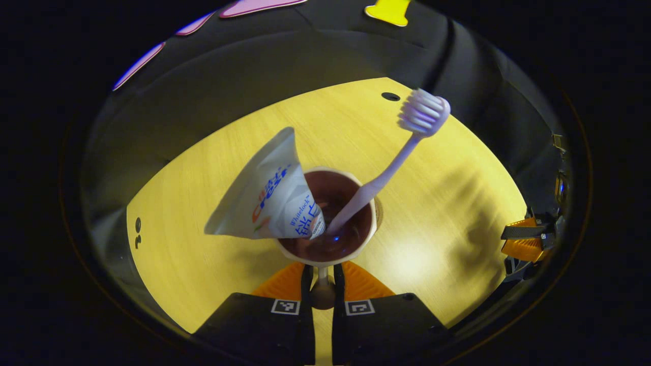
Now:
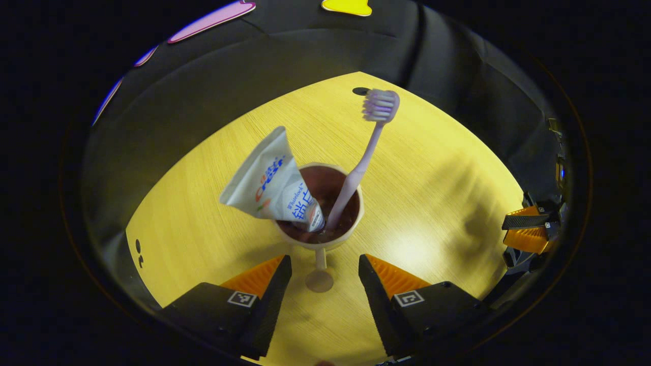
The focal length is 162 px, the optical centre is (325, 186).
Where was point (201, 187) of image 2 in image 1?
[223, 169]
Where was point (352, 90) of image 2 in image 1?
[380, 94]
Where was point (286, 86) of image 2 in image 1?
[319, 81]
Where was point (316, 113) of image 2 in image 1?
[346, 111]
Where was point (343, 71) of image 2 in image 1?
[372, 75]
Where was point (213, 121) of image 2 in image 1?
[242, 105]
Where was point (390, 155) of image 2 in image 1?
[413, 159]
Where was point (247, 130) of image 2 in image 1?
[278, 118]
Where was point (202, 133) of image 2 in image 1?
[228, 116]
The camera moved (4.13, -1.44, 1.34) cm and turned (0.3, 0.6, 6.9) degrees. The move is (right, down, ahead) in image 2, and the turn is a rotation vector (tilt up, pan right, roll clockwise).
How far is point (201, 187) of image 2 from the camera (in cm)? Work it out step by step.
Same point in image 1: (223, 169)
Lens distortion: too large to triangulate
Estimated depth: about 25.2 cm
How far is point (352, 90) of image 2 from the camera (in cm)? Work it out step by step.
Same point in image 1: (380, 94)
Lens distortion: too large to triangulate
Estimated depth: about 35.5 cm
